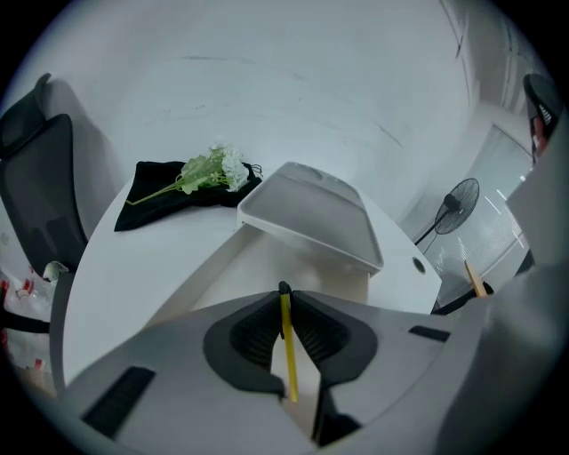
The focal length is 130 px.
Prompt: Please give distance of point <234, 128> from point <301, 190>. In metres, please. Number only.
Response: 0.29

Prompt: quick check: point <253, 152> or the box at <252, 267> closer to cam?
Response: box at <252, 267>

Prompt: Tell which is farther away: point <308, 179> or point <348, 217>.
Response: point <308, 179>

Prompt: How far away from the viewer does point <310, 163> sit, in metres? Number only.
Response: 0.49

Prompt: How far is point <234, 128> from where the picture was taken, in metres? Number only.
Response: 0.32

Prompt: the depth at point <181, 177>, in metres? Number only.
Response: 0.24

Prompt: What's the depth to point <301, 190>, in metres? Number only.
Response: 0.22

